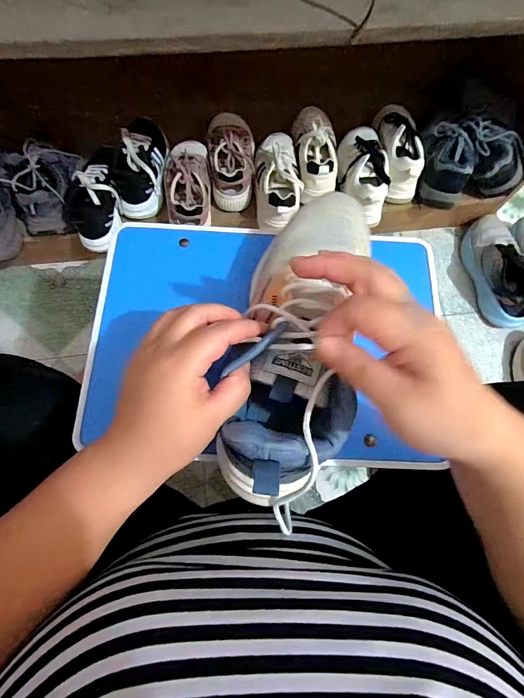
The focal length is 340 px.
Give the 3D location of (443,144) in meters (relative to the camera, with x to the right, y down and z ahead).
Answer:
(0.391, -0.440, 0.739)

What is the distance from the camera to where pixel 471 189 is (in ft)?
2.57

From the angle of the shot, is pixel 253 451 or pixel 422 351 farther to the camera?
pixel 253 451

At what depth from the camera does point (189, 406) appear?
0.681 feet

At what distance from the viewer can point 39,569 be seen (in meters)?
0.21

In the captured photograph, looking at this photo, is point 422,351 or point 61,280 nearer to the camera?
point 422,351

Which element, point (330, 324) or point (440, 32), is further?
point (440, 32)

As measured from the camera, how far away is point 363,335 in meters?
0.18

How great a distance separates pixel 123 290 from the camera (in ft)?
1.14

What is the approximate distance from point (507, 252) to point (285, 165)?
1.779 feet

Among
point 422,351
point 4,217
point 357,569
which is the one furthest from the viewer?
point 4,217

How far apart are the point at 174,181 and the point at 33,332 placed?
1.552 ft

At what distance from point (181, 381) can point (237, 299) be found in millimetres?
168

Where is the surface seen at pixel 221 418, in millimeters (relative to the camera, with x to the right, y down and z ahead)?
(-26, 45, 221)

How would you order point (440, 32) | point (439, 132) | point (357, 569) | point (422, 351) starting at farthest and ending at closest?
point (439, 132)
point (440, 32)
point (357, 569)
point (422, 351)

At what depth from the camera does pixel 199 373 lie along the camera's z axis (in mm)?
212

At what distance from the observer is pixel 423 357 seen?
0.555ft

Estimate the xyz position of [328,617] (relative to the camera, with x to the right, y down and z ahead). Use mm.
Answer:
(44, 178, 227)

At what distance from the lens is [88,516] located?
8.31 inches

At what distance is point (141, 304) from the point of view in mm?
349

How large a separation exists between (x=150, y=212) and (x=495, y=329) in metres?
0.84

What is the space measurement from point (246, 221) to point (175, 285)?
0.48 m

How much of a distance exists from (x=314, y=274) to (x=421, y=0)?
0.54 meters
